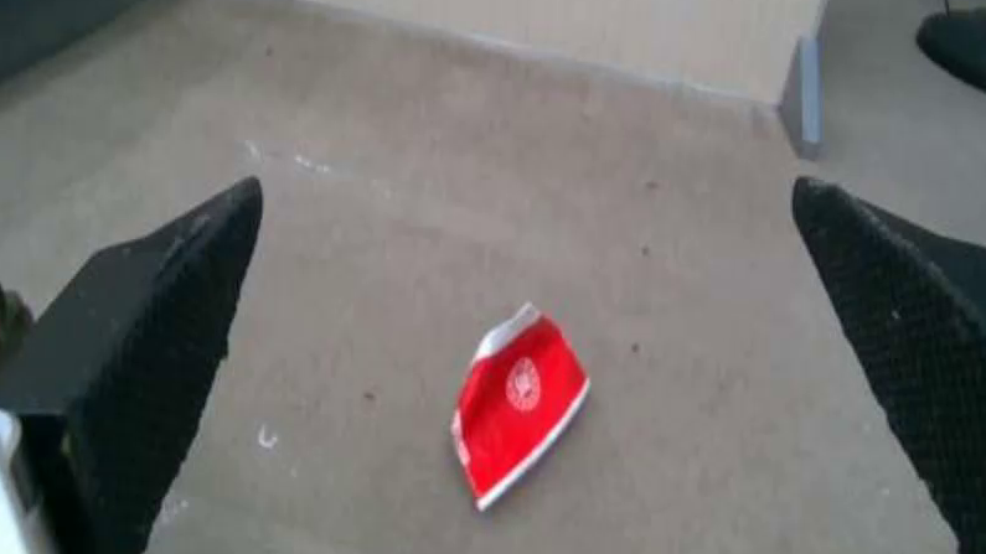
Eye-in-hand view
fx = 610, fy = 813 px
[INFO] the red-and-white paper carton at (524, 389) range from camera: 0.570 meters
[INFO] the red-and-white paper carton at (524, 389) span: 0.140 meters
